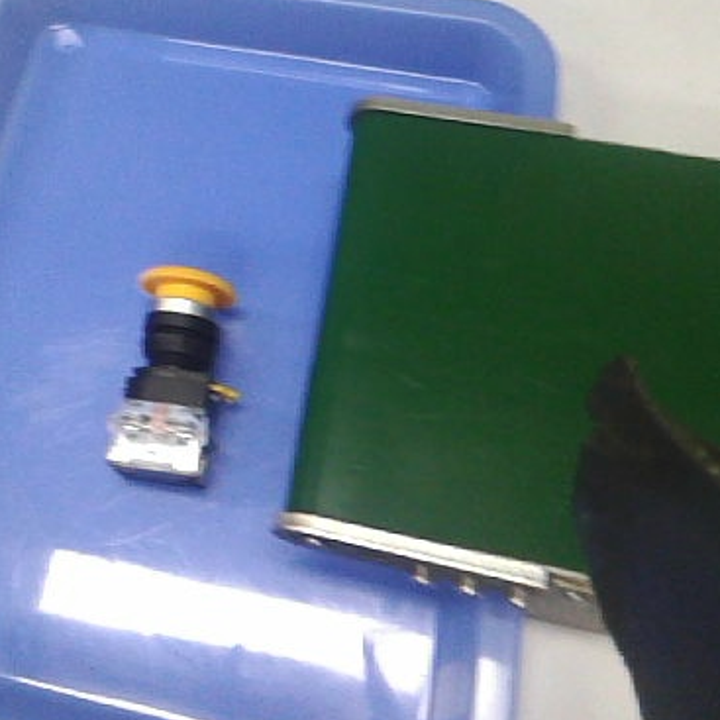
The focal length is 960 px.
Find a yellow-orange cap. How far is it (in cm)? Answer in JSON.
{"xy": [191, 283], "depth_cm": 36.4}
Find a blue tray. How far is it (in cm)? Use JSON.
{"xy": [138, 112], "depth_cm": 43.2}
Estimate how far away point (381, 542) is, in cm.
28.3
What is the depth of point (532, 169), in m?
0.336
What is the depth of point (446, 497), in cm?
28.8
